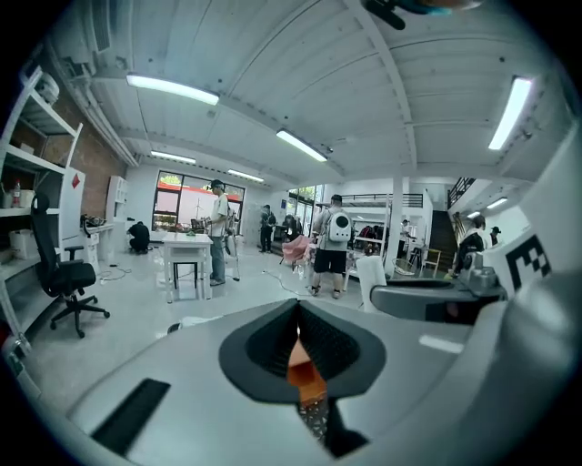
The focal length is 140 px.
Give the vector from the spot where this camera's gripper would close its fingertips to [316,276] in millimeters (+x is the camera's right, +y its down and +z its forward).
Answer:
(346, 667, 2013)

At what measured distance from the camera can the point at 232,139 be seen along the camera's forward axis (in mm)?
2634

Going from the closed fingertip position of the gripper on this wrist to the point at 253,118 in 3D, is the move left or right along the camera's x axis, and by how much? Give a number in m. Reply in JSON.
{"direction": "left", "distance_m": 0.636}

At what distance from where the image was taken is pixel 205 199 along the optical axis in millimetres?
4553

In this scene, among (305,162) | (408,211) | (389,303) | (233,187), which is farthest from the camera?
(408,211)

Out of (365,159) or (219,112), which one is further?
(365,159)

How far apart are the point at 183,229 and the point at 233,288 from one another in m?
3.650

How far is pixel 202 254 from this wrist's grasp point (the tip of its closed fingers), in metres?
2.035

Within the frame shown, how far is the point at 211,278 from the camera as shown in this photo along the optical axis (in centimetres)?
209.9

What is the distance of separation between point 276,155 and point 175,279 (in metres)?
3.454

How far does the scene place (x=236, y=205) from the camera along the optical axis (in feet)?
16.851

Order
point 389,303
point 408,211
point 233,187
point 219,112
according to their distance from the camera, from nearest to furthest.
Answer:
point 389,303, point 219,112, point 233,187, point 408,211

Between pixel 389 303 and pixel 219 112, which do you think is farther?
pixel 219 112

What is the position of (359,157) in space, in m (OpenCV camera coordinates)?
(1.562, -1.750, 2.852)

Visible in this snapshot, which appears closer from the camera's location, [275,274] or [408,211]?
[275,274]

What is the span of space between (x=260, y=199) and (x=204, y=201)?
7.225ft

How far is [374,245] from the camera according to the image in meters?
2.892

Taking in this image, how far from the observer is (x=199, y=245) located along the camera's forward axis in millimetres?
1472

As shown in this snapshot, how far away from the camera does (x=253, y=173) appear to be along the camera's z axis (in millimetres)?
4249

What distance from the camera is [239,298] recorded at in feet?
5.925

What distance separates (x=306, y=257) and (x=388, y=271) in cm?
191.0

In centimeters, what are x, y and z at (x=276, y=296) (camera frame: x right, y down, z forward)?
(-26.9, 102.7, 203.8)

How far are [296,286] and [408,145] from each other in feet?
11.454

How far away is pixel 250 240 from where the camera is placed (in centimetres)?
545.5

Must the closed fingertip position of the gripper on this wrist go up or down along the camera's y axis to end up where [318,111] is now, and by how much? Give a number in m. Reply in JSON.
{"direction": "up", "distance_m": 1.911}

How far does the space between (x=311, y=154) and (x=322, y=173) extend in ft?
5.911

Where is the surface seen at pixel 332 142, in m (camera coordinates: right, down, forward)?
(0.789, -1.829, 2.473)
